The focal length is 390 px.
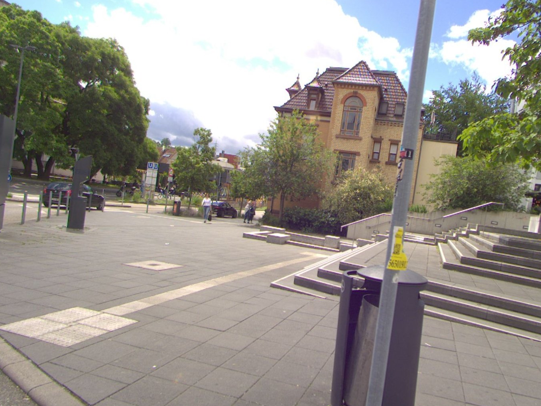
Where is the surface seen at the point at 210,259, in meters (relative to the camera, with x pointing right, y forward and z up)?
(-1.36, 9.29, -1.28)

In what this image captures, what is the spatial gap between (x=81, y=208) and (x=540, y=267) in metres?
12.4

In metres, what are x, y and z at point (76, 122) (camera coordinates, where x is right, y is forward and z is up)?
(-18.85, 40.97, 7.56)

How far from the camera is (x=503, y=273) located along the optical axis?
7.17 meters

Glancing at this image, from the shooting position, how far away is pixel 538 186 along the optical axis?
2435 cm

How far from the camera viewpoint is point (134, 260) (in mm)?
8345

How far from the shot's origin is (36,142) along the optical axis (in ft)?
127

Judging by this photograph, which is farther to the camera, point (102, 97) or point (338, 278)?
point (102, 97)

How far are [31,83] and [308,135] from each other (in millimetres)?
25510

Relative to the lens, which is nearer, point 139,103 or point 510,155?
point 510,155

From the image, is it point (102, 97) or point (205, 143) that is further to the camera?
point (102, 97)

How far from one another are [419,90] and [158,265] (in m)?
6.99

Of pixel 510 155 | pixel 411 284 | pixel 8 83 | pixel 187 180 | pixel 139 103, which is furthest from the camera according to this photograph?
pixel 139 103

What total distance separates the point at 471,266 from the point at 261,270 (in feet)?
14.2

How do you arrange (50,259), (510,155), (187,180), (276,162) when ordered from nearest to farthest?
(50,259) → (510,155) → (276,162) → (187,180)

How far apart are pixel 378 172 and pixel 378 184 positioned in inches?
45.7

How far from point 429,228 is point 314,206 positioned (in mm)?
10283

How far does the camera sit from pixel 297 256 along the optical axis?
1219 centimetres

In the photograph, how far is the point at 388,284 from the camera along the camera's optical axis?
20.9ft

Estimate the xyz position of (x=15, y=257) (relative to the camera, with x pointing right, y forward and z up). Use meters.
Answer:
(-4.49, 7.45, -0.93)

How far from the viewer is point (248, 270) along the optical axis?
840 centimetres

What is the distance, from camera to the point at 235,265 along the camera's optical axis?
8.81 metres

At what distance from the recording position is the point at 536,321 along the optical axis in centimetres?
502
